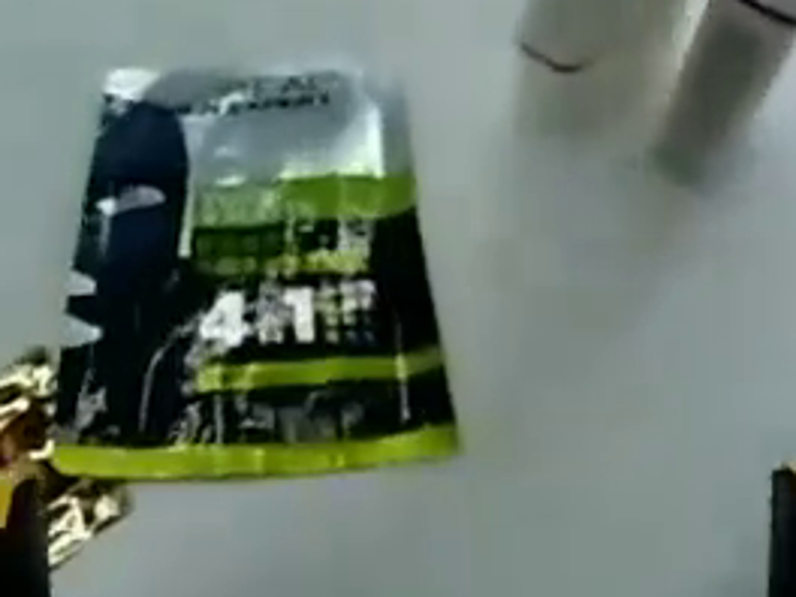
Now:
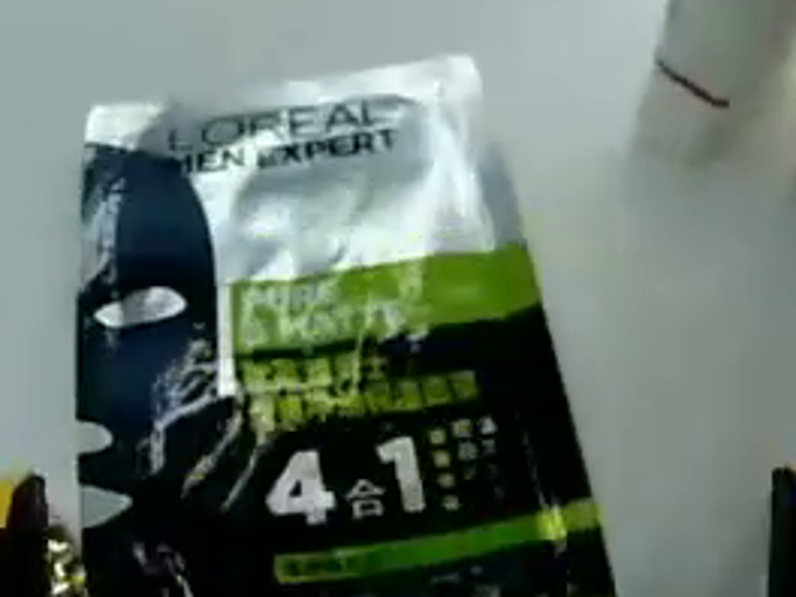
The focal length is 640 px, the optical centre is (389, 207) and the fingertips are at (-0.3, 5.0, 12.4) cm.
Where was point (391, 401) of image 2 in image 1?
[299, 265]
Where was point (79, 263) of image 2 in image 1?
[89, 169]
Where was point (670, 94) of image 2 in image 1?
[532, 65]
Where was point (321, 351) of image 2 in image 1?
[254, 230]
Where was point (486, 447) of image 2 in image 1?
[364, 303]
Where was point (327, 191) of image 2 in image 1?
[274, 131]
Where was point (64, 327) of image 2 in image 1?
[70, 215]
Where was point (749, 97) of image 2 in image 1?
[593, 64]
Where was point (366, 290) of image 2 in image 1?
[292, 196]
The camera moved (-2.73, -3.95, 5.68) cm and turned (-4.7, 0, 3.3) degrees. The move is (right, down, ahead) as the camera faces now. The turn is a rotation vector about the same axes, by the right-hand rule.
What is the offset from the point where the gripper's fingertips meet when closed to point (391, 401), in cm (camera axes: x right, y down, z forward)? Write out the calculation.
Match in image 1: (299, 265)
Lens distortion: small
Without the rotation = (299, 265) rotated by (4.7, 0, -3.3) degrees = (301, 217)
Disparity in y = 217 - 401 = -184 px
Pixels from centre = 217 - 207 = 10 px
Depth = (focal length * move down - pixels from centre * move ahead) / disparity = (640 * (-3.95) - 10 * 5.68) / (-184) = (-2528 - 56.8) / (-184) = -2584.8 / (-184) = 14.0 cm
Right of the camera = (x - centre x) * depth / focal length = (391 - 389) * 14.0 / 640 = 0.0 cm
Down from the camera = (y - centre y) * depth / focal length = (401 - 207) * 14.0 / 640 = 4.2 cm
Offset = (right, down, depth) - fingertips = (0.0, 4.2, 14.0) - (-0.3, 5.0, 12.4) = (0.3, -0.8, 1.6) cm
Would closing now pinch that exact spot? no
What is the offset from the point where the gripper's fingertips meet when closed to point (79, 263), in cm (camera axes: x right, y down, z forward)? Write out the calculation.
Match in image 1: (89, 169)
Lens distortion: large, but it mostly cancels out here
Without the rotation = (89, 169) rotated by (4.7, 0, -3.3) degrees = (84, 134)
Disparity in y = 134 - 263 = -129 px
Pixels from centre = 134 - 207 = -73 px
Depth = (focal length * move down - pixels from centre * move ahead) / disparity = (640 * (-3.95) - (-73) * 5.68) / (-129) = (-2528 - (-414.64)) / (-129) = -2113.36 / (-129) = 16.4 cm
Right of the camera: about -8.7 cm
Down from the camera: about 1.6 cm
Offset = (right, down, depth) - fingertips = (-8.7, 1.6, 16.4) - (-0.3, 5.0, 12.4) = (-8.4, -3.4, 4.0) cm
Would closing now pinch that exact spot? no
